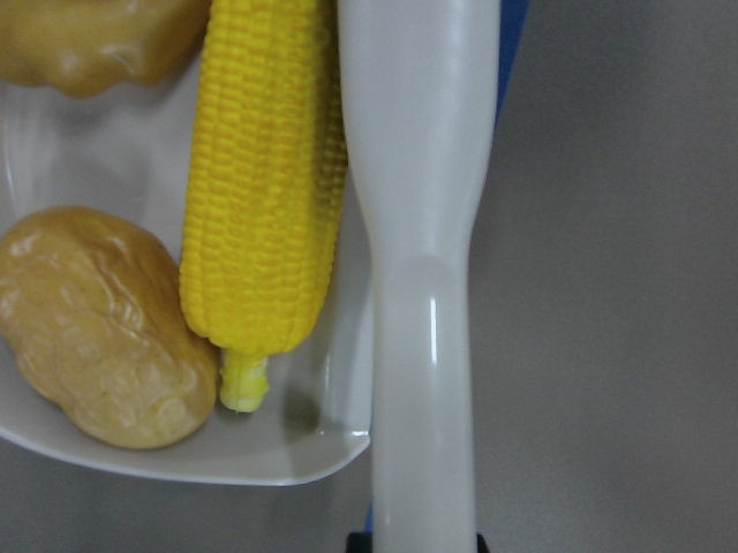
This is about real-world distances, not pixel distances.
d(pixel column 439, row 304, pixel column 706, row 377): 15 centimeters
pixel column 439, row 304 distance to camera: 11 centimeters
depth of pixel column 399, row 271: 11 centimeters
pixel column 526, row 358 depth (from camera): 21 centimeters
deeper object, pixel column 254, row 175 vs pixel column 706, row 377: pixel column 706, row 377
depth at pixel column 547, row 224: 20 centimeters
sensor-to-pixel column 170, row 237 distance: 22 centimeters
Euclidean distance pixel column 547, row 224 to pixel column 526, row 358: 5 centimeters
